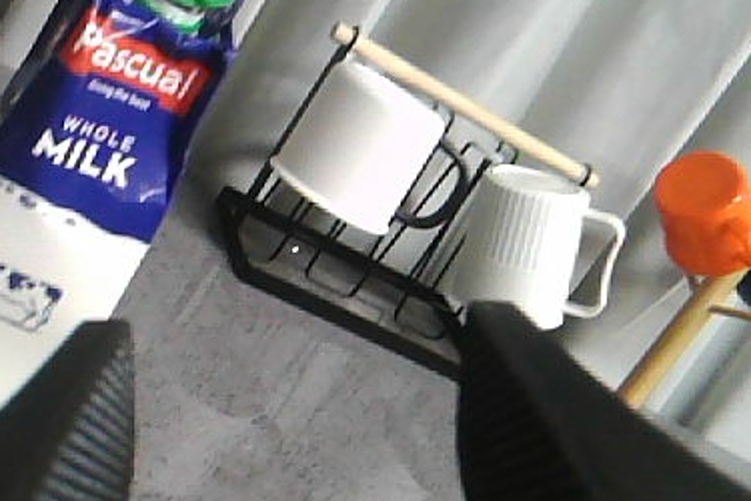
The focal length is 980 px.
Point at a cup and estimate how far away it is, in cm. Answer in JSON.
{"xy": [517, 259], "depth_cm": 69.5}
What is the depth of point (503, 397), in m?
0.10
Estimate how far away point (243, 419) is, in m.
0.51
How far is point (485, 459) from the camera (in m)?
0.10
